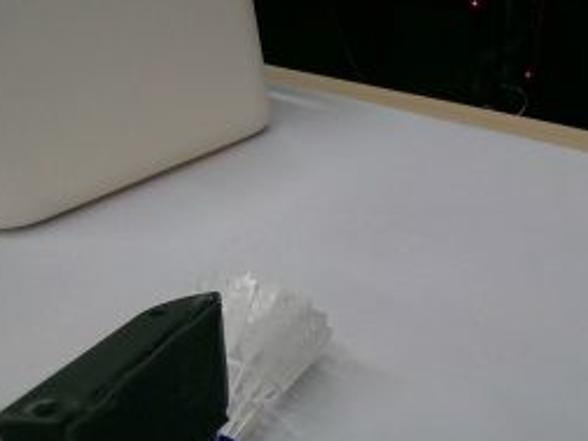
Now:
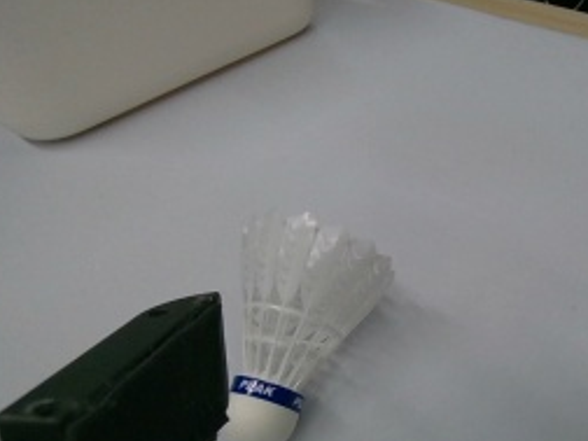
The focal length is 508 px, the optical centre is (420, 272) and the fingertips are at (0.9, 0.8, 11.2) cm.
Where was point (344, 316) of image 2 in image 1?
[282, 367]
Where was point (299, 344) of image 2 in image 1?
[239, 393]
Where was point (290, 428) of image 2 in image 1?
out of view
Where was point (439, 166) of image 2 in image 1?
[379, 242]
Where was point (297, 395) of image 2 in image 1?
out of view
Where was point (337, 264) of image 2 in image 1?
[275, 319]
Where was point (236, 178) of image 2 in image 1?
[188, 257]
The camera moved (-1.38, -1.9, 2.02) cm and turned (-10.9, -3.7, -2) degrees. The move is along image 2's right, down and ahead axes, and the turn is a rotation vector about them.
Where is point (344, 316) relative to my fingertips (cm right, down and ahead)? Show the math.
Match in image 1: (282, 367)
Lens distortion: small
Without the rotation = (282, 367) rotated by (10.9, 3.7, 2) degrees = (317, 264)
Shift in y = 264 - 316 = -52 px
Pixels from centre = 264 - 272 = -8 px
Depth = (focal length · move down - pixels from centre · move ahead) / shift = (508 · (-1.9) - (-8) · 2.02) / (-52) = (-965.2 - (-16.16)) / (-52) = -949.04 / (-52) = 18.3 cm
Right of the camera = (x - centre x) · depth / focal length = (344 - 420) · 18.3 / 508 = -2.7 cm
Down from the camera = (y - centre y) · depth / focal length = (316 - 272) · 18.3 / 508 = 1.6 cm
From the fingertips = (right, down, depth) - fingertips = (-2.7, 1.6, 18.3) - (0.9, 0.8, 11.2) = (-3.6, 0.8, 7.1) cm
Is that point where the fingertips would close? no
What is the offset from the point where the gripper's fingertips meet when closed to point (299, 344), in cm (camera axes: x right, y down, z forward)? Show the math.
Match in image 1: (239, 393)
Lens distortion: small
Without the rotation = (239, 393) rotated by (10.9, 3.7, 2) degrees = (277, 287)
Shift in y = 287 - 344 = -57 px
Pixels from centre = 287 - 272 = 15 px
Depth = (focal length · move down - pixels from centre · move ahead) / shift = (508 · (-1.9) - 15 · 2.02) / (-57) = (-965.2 - 30.3) / (-57) = -995.5 / (-57) = 17.5 cm
Right of the camera = (x - centre x) · depth / focal length = (299 - 420) · 17.5 / 508 = -4.2 cm
Down from the camera = (y - centre y) · depth / focal length = (344 - 272) · 17.5 / 508 = 2.5 cm
From the fingertips = (right, down, depth) - fingertips = (-4.2, 2.5, 17.5) - (0.9, 0.8, 11.2) = (-5.1, 1.7, 6.3) cm
Is that point where the fingertips would close? no
